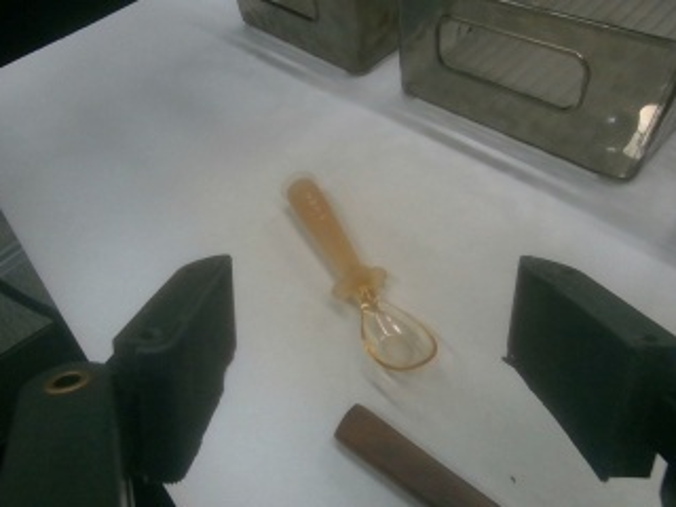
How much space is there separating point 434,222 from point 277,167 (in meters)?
0.105

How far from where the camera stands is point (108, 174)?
1.005 feet

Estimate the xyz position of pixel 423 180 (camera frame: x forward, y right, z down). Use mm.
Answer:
(259, 48, -41)

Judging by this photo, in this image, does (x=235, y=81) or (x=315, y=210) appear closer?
(x=315, y=210)

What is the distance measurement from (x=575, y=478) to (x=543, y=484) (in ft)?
0.037

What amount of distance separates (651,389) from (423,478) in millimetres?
113

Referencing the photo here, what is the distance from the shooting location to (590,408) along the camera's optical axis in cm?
7.6

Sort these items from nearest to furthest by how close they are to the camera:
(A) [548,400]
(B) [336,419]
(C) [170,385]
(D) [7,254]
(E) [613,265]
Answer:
(C) [170,385] < (A) [548,400] < (B) [336,419] < (E) [613,265] < (D) [7,254]

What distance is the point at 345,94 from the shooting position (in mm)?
318

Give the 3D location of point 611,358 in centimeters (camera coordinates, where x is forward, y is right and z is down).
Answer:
(7.0, 4.2, 1.6)

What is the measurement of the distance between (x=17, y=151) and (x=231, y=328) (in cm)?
34.0

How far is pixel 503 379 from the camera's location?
0.187 metres

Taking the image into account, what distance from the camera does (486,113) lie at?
0.265 metres

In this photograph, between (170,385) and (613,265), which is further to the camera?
(613,265)

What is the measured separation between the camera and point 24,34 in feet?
3.442

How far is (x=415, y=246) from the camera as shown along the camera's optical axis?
23.3 centimetres

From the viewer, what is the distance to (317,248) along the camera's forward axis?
0.242 metres

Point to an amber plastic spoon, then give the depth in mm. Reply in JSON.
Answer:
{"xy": [355, 277], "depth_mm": 222}
